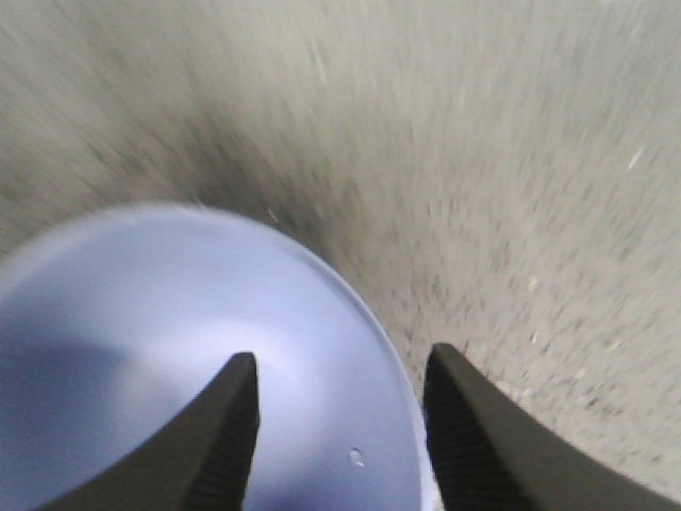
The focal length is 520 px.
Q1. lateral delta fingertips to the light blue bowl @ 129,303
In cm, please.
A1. Left: 8.0 cm

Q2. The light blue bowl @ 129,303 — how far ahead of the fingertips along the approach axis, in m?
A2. 0.078 m

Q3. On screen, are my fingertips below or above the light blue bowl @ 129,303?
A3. Below

